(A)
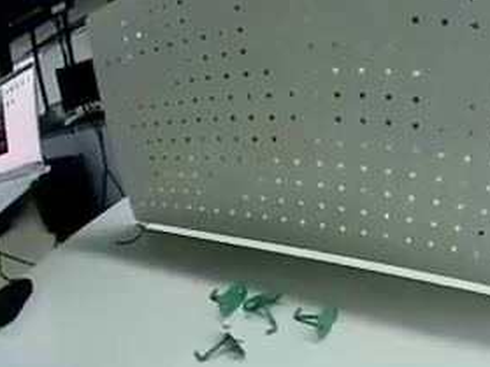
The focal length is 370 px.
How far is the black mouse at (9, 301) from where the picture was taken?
18.4 inches
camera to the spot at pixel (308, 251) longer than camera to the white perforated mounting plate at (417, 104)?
Yes
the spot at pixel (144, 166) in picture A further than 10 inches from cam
Yes
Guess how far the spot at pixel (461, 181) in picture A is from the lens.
12.5 inches
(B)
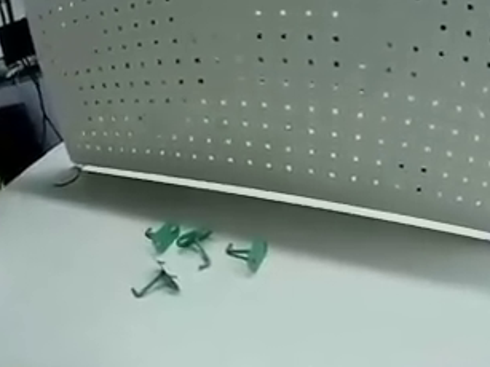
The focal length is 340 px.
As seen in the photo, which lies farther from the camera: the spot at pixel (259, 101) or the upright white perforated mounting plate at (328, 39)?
The spot at pixel (259, 101)
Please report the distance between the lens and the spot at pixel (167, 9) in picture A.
16.6 inches
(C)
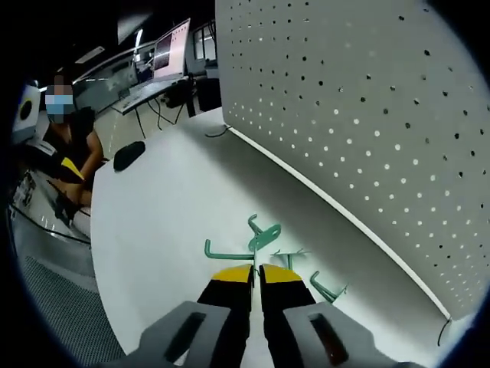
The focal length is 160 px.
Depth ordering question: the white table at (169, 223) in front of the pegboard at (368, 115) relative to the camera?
No
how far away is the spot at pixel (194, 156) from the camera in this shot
12.0 inches
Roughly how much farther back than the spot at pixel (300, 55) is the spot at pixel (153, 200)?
3.7 inches
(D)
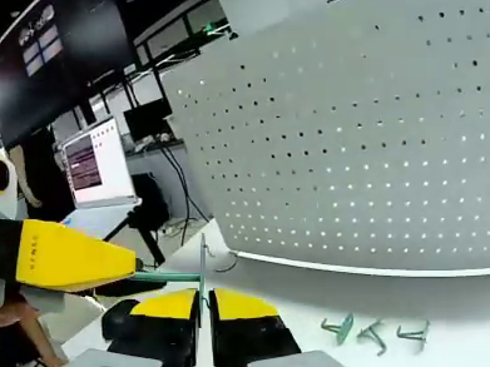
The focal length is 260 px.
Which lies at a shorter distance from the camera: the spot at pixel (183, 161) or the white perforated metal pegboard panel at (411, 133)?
The white perforated metal pegboard panel at (411, 133)
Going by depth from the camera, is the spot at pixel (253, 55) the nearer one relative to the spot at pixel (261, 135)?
Yes
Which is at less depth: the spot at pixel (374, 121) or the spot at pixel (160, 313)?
The spot at pixel (160, 313)
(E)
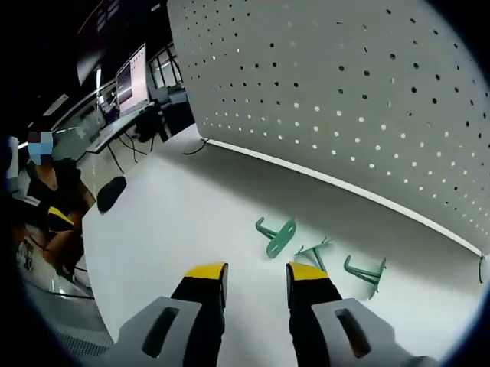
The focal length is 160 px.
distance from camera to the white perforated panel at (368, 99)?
4.4 inches
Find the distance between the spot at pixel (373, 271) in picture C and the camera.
5.8 inches
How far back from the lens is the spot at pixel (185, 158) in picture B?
17.9 inches
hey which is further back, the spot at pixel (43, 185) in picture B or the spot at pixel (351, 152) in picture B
The spot at pixel (43, 185) in picture B
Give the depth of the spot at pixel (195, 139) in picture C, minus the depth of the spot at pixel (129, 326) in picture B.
2.6 inches
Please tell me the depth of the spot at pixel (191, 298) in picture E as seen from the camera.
2.4 inches
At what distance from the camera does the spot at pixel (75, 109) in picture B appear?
18.9 inches
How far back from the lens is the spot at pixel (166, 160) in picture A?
20.8 inches
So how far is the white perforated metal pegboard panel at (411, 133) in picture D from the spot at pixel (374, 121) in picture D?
1.9 inches
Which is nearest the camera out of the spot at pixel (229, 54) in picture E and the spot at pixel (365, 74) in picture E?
The spot at pixel (365, 74) in picture E
